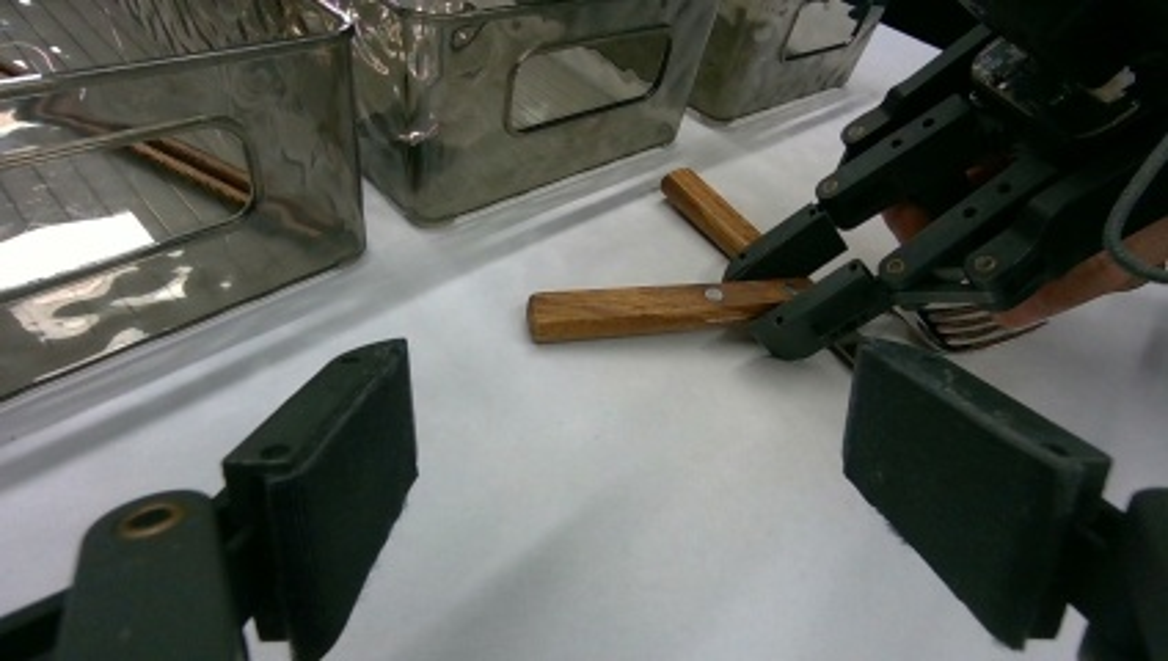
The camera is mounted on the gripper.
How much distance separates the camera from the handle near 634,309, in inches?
7.6 in.
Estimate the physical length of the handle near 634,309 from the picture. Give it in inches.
3.4 in.
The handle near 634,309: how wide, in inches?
0.6 in.
